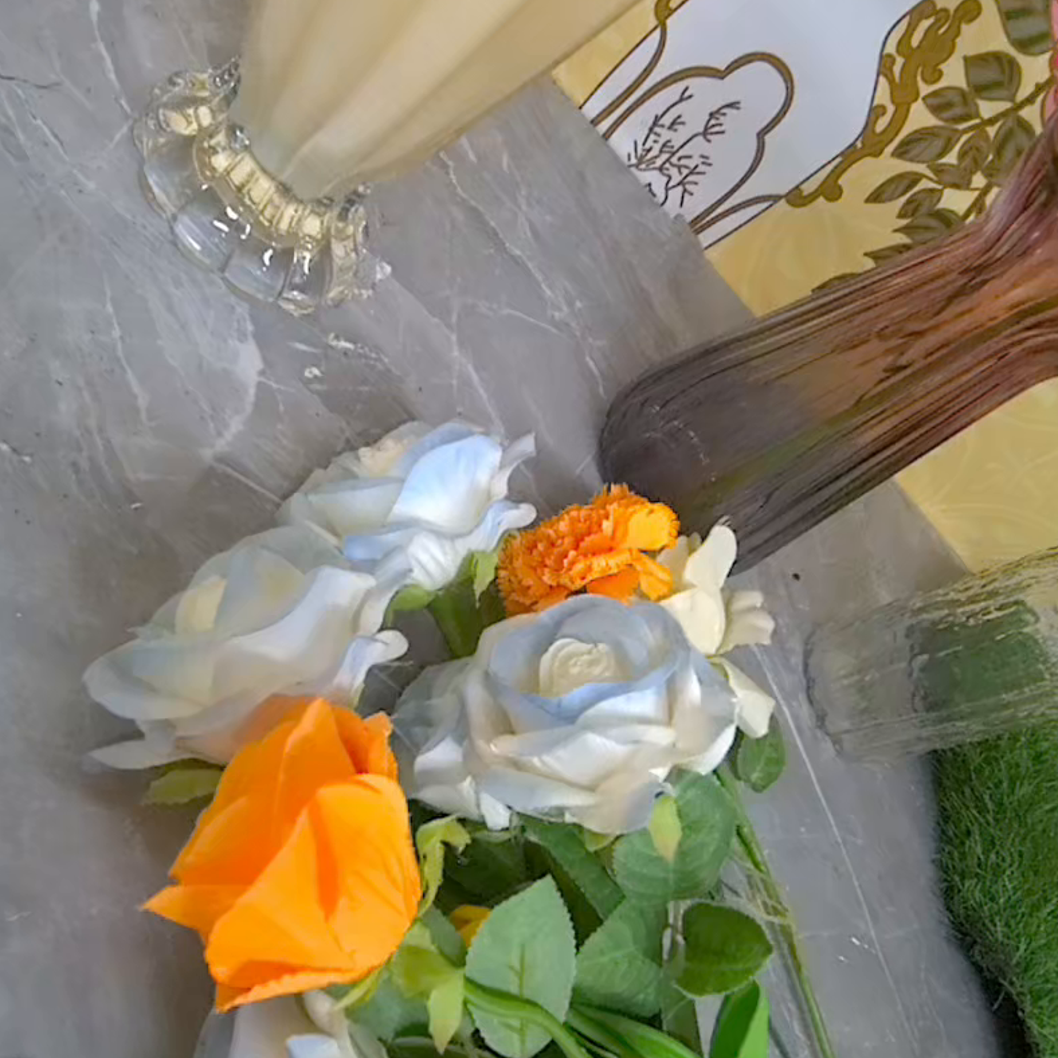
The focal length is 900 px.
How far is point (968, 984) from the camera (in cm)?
51.7
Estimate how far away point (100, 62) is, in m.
0.320
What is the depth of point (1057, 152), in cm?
29.4
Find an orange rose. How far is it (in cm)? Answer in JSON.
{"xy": [300, 870], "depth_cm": 19.2}
